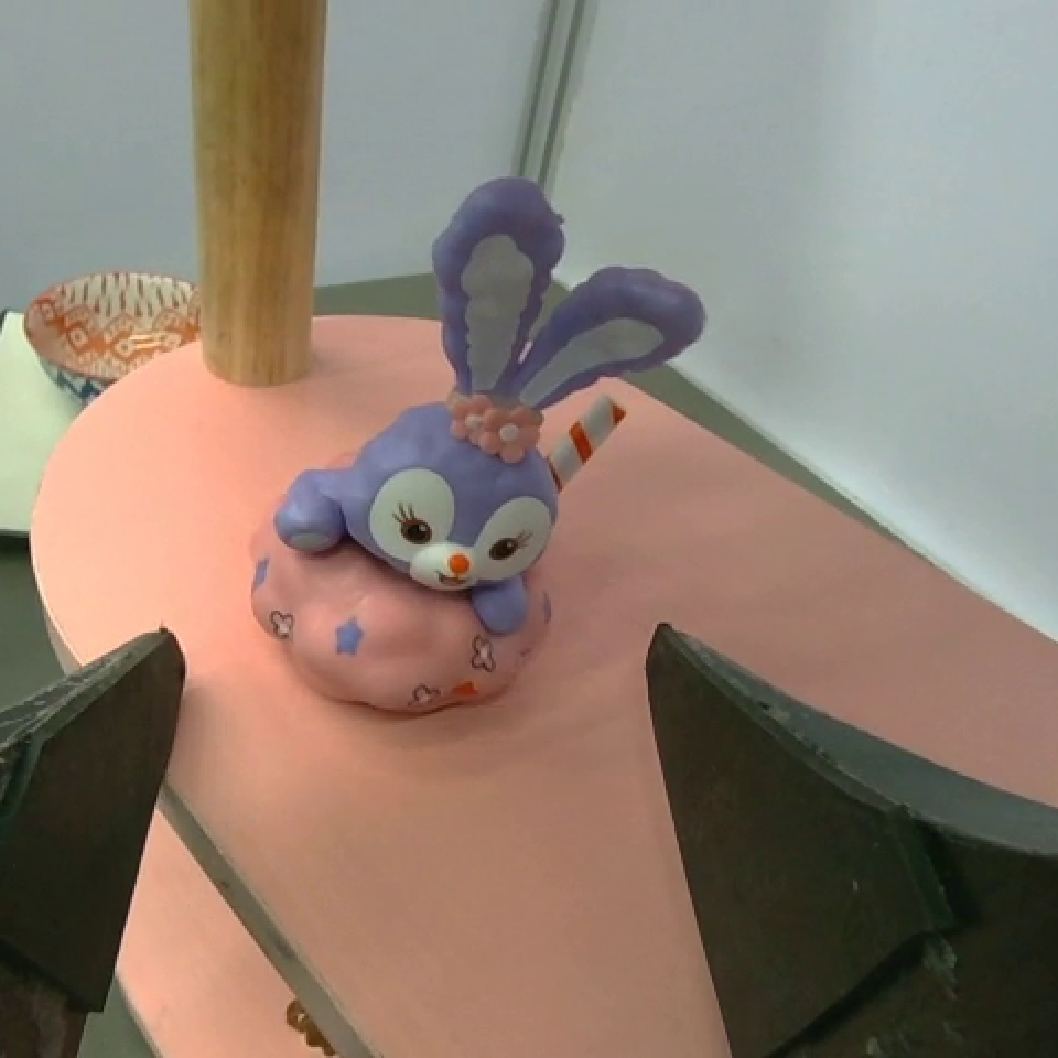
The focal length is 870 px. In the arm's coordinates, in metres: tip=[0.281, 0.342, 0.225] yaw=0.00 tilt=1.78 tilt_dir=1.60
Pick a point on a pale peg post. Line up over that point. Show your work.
Pale peg post: at (256, 179)
Going straight down, the gripper lands at: (414, 653)
Offset right in the picture: about -0.045 m
Offset up in the picture: about 0.101 m
Picture right, in the arm's axes = (cos(yaw), sin(yaw)) = (cos(0.00), sin(0.00)) = (1.000, 0.000)
Picture up, in the arm's axes = (-sin(yaw), cos(yaw)) = (0.000, 1.000)
Move = offset right * picture right + offset up * picture up = -0.045 * (1.000, 0.000) + 0.101 * (0.000, 1.000) = (-0.045, 0.101) m
Goal = tip + move = (0.281, 0.342) + (-0.045, 0.101) = (0.236, 0.443) m
Length of the move = sqrt((-0.045)^2 + 0.101^2) = 0.111 m
Lined up to begin with (within 0.02 m)? 0.111 >= 0.02, so no
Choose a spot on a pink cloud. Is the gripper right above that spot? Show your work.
Pink cloud: at (393, 642)
Going straight down, the gripper lands at: (414, 653)
Offset right in the picture: about -0.005 m
Offset up in the picture: about -0.006 m
Picture right, in the arm's axes = (cos(yaw), sin(yaw)) = (cos(0.00), sin(0.00)) = (1.000, 0.000)
Picture up, in the arm's axes = (-sin(yaw), cos(yaw)) = (0.000, 1.000)
Move = offset right * picture right + offset up * picture up = -0.005 * (1.000, 0.000) + (-0.006) * (0.000, 1.000) = (-0.005, -0.006) m
Goal = tip + move = (0.281, 0.342) + (-0.005, -0.006) = (0.276, 0.336) m
Length of the move = sqrt((-0.005)^2 + (-0.006)^2) = 0.008 m
Lined up (within 0.02 m)? 0.008 < 0.02, so yes
